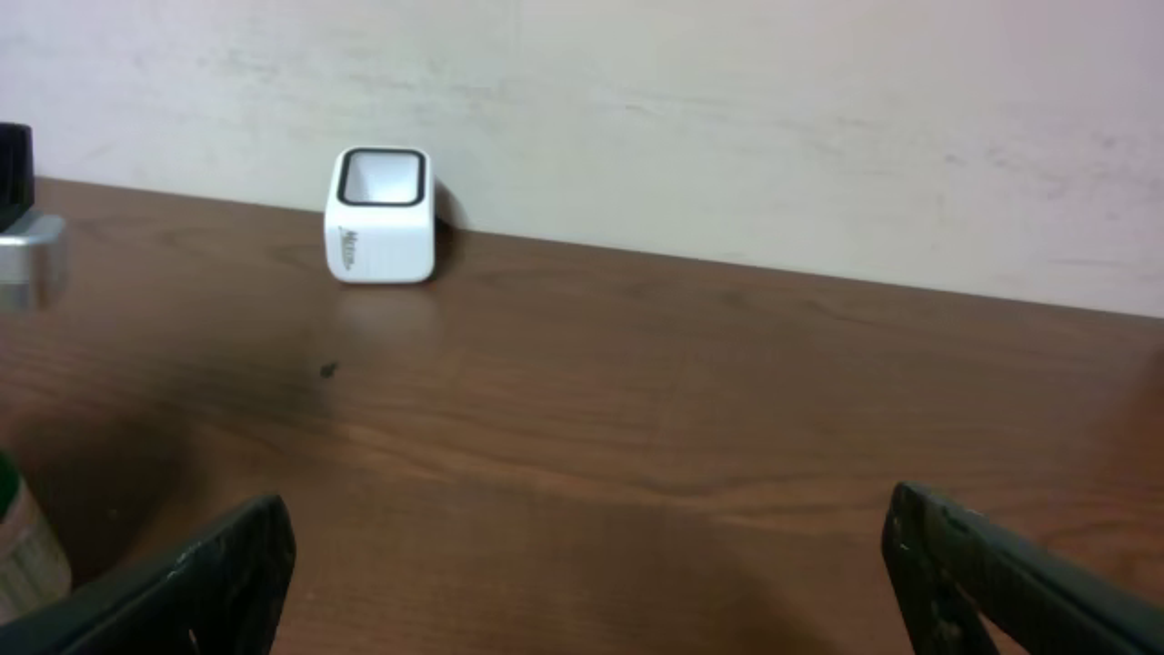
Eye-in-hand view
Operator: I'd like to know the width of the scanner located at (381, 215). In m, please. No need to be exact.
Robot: 0.09 m.
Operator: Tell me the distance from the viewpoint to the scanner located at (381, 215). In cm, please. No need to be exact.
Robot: 47 cm.
